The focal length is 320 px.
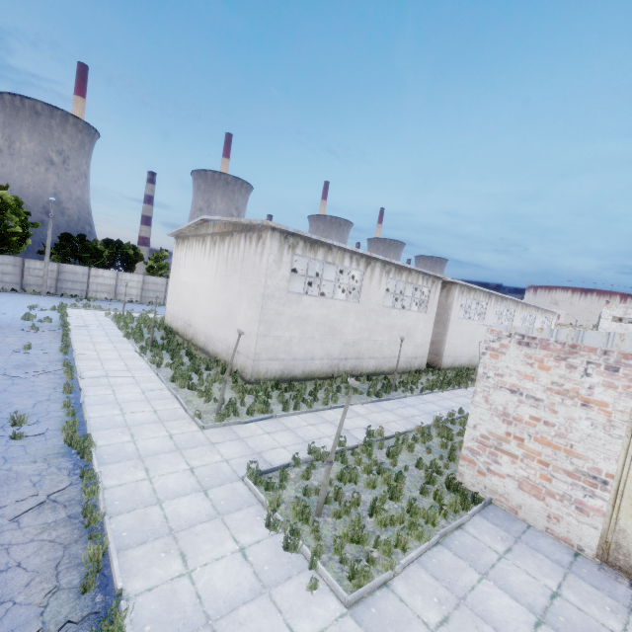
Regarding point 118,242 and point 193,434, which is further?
point 118,242

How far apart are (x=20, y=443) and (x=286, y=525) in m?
7.45

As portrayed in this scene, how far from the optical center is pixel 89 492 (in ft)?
22.3

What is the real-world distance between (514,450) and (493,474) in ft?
3.32

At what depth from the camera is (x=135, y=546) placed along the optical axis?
589cm

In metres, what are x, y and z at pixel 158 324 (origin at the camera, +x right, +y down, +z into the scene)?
(-13.38, 0.71, 26.84)

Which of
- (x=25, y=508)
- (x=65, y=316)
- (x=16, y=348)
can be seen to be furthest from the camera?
(x=65, y=316)

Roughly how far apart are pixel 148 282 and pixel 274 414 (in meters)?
36.6

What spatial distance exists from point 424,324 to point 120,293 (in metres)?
36.9

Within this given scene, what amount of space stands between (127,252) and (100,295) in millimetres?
7992

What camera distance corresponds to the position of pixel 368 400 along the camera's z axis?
16.3 m

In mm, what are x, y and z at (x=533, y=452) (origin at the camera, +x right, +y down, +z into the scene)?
(5868, 3686, 8516)

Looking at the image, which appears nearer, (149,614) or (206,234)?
(149,614)

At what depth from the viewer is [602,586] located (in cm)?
676

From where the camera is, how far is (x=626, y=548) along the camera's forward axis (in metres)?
7.06

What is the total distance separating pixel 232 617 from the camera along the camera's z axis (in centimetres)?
493

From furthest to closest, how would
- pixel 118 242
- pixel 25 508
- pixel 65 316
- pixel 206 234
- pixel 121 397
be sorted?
pixel 118 242 → pixel 65 316 → pixel 206 234 → pixel 121 397 → pixel 25 508

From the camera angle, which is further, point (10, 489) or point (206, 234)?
point (206, 234)

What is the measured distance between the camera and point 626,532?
7.08 metres

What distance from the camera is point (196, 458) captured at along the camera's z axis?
897 centimetres

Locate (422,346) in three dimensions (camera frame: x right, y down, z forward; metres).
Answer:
(8.63, 2.45, 25.69)

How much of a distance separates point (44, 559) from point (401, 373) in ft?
72.6

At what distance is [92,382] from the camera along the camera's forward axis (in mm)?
13141
